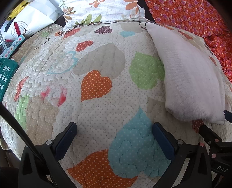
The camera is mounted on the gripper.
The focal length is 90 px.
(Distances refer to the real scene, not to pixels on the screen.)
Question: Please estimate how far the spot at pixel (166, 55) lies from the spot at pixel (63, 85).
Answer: Around 7.5 inches.

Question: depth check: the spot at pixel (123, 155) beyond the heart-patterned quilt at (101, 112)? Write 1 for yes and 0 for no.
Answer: 0

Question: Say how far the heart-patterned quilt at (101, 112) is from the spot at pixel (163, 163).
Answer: The distance is about 4.4 inches.

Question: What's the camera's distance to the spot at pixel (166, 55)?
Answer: That's 4.5 inches.

